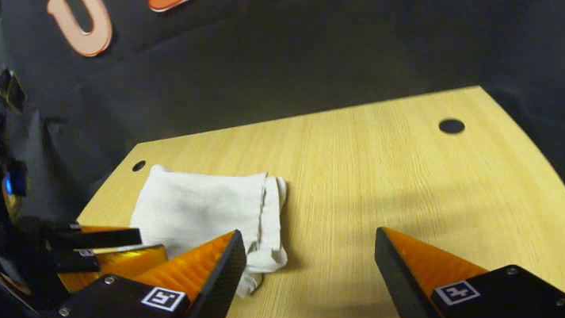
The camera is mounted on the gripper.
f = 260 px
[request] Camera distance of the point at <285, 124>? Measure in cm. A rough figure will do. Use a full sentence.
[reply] Judging by eye, the point at <285, 124> is 62 centimeters from the camera.
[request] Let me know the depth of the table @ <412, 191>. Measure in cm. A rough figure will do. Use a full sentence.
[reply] The distance from the camera to the table @ <412, 191> comes out to 35 centimeters.
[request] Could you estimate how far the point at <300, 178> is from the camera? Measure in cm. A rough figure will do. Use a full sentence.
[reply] Measured from the camera, the point at <300, 178> is 46 centimeters away.
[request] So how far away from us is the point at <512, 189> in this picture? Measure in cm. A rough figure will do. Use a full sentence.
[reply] The point at <512, 189> is at a depth of 26 centimeters.
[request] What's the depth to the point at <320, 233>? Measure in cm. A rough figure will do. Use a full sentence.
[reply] Relative to the camera, the point at <320, 233> sits at a depth of 36 centimeters.
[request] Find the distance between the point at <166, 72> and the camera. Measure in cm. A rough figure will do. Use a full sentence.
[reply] Seen from the camera, the point at <166, 72> lies at a depth of 54 centimeters.
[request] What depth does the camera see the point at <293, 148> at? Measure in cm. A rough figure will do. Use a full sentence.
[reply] The depth of the point at <293, 148> is 54 centimeters.
